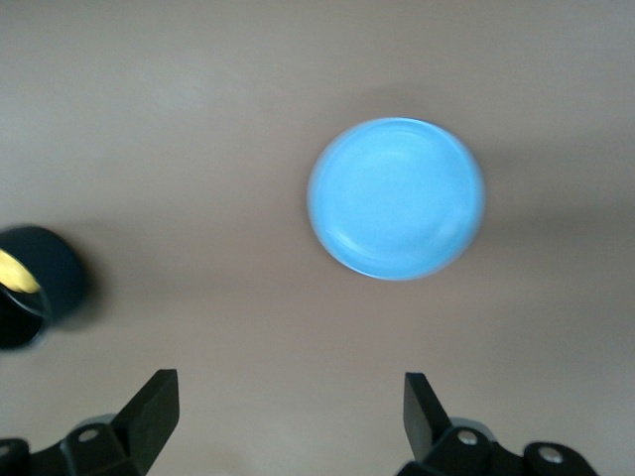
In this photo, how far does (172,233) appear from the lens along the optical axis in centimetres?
54.1

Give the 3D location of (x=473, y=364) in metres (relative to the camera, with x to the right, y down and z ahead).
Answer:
(0.218, 0.177, 0.541)

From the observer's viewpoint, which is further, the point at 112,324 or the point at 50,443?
the point at 50,443

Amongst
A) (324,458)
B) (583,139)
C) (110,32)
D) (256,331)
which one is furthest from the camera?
(324,458)

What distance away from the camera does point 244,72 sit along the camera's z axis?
0.464 metres

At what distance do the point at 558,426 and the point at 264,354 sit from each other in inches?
17.40

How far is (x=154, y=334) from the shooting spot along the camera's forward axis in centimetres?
59.7

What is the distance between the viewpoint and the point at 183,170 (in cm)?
51.1

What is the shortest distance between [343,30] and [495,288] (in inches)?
14.64

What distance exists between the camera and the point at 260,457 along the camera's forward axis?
644 millimetres

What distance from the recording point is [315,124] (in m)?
0.471

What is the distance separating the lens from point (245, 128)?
1.588ft

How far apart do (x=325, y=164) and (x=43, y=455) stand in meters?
0.395

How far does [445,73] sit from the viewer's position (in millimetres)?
436

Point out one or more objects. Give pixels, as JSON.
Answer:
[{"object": "pot", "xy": [35, 283]}]

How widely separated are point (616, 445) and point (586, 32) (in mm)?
556

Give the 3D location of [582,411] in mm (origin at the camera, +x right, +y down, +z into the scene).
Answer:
(373, 243, 539)

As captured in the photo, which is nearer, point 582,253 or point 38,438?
point 582,253
